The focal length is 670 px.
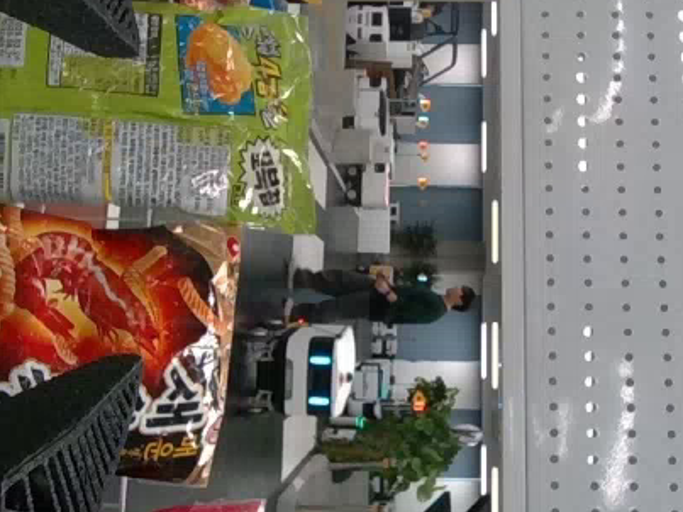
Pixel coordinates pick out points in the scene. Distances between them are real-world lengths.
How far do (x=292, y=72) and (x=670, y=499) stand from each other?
381mm

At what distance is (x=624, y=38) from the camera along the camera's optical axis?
44.9 cm

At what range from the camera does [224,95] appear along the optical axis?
44.1 centimetres

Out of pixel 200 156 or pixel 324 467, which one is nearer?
pixel 200 156

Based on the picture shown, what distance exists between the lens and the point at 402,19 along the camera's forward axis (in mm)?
8185

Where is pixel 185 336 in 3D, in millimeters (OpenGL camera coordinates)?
(-94, -48, -421)

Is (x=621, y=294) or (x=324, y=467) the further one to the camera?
(x=324, y=467)

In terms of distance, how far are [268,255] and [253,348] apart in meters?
0.93

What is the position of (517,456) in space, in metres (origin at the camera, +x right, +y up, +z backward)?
(0.114, -0.129, -0.432)

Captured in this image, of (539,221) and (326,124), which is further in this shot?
(326,124)

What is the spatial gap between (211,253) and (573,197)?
24.5cm

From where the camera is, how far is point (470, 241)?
8.31m

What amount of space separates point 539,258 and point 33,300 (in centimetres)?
30.8

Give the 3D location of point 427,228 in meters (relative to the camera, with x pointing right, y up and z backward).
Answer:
(1.098, 0.359, -8.404)

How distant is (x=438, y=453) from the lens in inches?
281.14

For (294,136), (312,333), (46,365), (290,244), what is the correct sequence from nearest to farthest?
1. (46,365)
2. (294,136)
3. (312,333)
4. (290,244)

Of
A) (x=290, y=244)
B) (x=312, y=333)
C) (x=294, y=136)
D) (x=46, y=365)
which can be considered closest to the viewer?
(x=46, y=365)

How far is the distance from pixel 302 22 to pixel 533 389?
309 millimetres

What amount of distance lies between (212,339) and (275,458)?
17.650 feet

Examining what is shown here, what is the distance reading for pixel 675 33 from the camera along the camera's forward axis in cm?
44.7

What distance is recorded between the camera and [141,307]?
1.342ft

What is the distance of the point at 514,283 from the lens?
441 mm

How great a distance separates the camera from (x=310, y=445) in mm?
6963
